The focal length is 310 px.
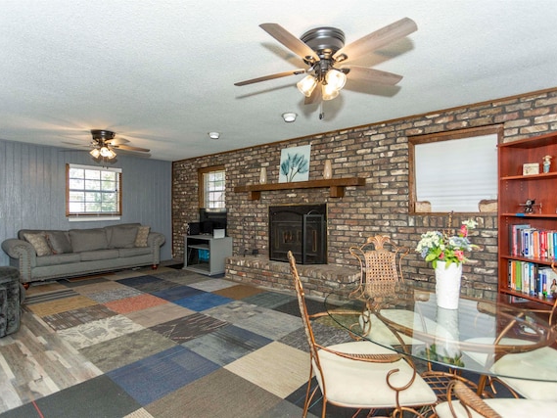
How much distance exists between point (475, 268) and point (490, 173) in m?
1.06

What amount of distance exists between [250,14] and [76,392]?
2677mm

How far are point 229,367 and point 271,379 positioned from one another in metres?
0.37

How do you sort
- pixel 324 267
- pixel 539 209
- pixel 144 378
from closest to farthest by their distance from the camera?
pixel 144 378 → pixel 539 209 → pixel 324 267

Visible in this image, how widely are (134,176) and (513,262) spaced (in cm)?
696

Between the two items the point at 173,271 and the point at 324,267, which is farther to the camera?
the point at 173,271

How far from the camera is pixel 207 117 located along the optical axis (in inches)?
153

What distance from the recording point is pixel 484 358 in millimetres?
1389

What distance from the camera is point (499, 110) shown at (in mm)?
3139

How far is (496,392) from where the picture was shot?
200 cm

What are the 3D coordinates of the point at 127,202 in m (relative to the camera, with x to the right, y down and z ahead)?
(-3.32, -0.15, 6.86)

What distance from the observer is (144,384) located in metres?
2.19

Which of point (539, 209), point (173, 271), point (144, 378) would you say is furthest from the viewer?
point (173, 271)

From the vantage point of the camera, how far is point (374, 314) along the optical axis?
197cm

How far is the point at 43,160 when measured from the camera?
19.0 feet

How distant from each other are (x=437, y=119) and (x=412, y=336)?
2866 mm

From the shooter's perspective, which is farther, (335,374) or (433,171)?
(433,171)

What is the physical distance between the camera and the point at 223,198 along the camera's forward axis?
6.47 m

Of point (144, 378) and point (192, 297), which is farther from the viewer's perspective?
point (192, 297)

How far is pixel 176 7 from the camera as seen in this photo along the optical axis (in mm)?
1732

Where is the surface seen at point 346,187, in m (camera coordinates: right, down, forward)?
(0.97, -0.31, 4.36)

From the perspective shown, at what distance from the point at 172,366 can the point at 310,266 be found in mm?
2436

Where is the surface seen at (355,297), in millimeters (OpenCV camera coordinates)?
(586, 666, 2294)
